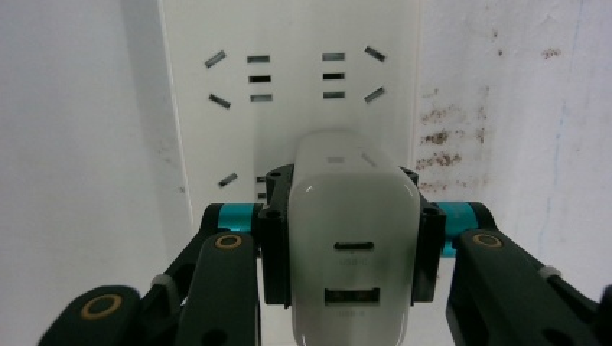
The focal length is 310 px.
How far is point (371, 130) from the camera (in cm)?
11.2
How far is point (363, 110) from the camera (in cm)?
11.0
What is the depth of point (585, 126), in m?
0.146
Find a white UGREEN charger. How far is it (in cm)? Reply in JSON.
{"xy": [354, 212], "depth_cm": 6.8}
